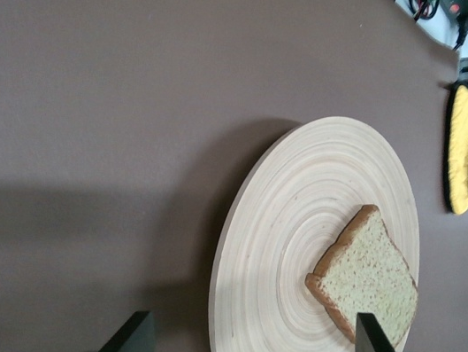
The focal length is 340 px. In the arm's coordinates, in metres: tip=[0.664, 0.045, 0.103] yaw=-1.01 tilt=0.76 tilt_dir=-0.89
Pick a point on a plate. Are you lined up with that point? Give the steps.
Plate: at (273, 269)
Going straight down, the gripper lands at: (158, 291)
Error right in the image ≈ 0.098 m
Error up in the image ≈ 0.003 m
Image right, in the arm's axes = (cos(yaw), sin(yaw)) = (cos(-1.01), sin(-1.01)) = (0.532, -0.847)
Image up, in the arm's axes = (-sin(yaw), cos(yaw)) = (0.847, 0.532)
Move = error right × image right + error up × image up = 0.098 × (0.532, -0.847) + 0.003 × (0.847, 0.532) = (0.055, -0.081) m
Target = tip + move = (0.664, 0.045) + (0.055, -0.081) = (0.719, -0.036) m
Distance to move = √(0.055² + (-0.081)²) = 0.098 m
Lined up (within 0.02 m)? 0.098 ≥ 0.02, so no
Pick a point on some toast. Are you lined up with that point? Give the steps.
Toast: at (366, 273)
Going straight down, the gripper lands at: (158, 291)
Error right in the image ≈ 0.215 m
Error up in the image ≈ -0.016 m, after correcting for the viewing angle (in raw pixels, the point is above the landing spot)
Image right, in the arm's axes = (cos(yaw), sin(yaw)) = (cos(-1.01), sin(-1.01)) = (0.532, -0.847)
Image up, in the arm's axes = (-sin(yaw), cos(yaw)) = (0.847, 0.532)
Move = error right × image right + error up × image up = 0.215 × (0.532, -0.847) + (-0.016) × (0.847, 0.532) = (0.101, -0.191) m
Target = tip + move = (0.664, 0.045) + (0.101, -0.191) = (0.765, -0.146) m
Distance to move = √(0.101² + (-0.191)²) = 0.216 m
Lined up (within 0.02 m)? 0.216 ≥ 0.02, so no
